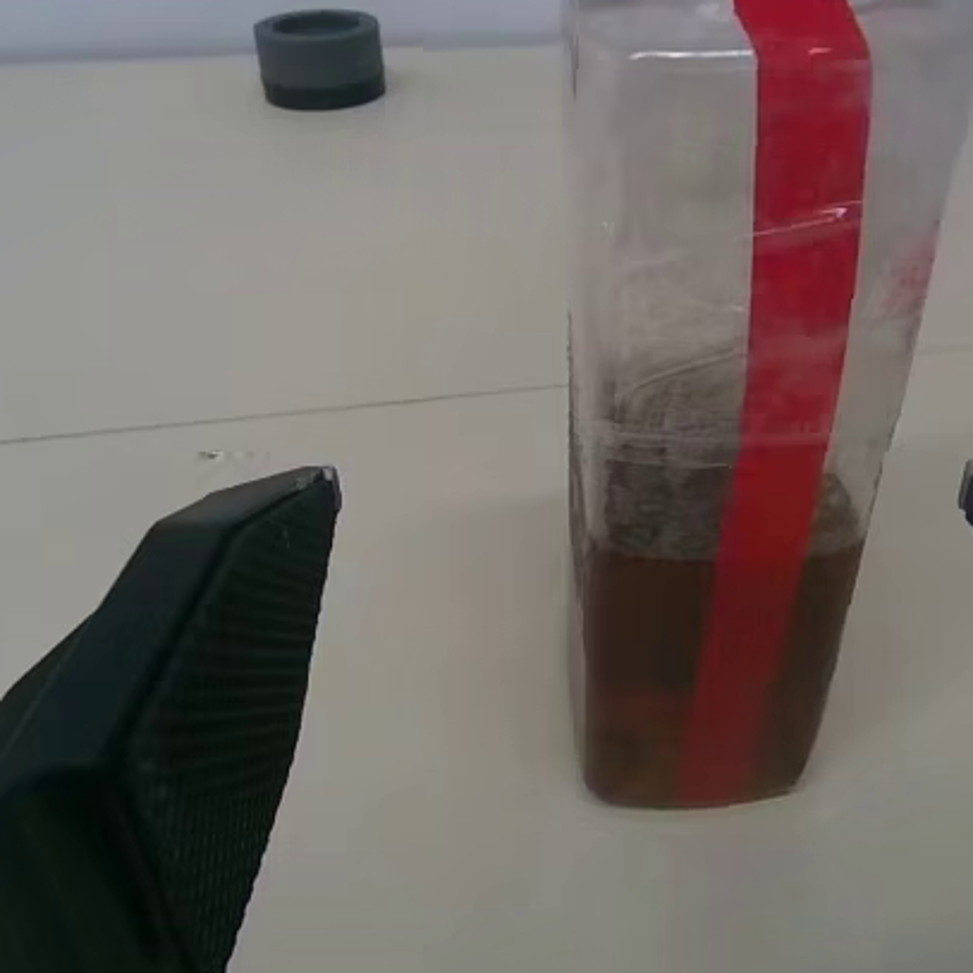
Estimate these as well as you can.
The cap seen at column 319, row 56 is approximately 5.9 cm in width.
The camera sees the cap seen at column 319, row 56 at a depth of 44.1 cm.
